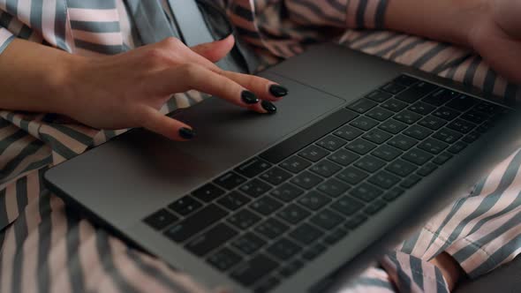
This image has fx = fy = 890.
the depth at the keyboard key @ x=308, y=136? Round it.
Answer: Depth: 69 cm.
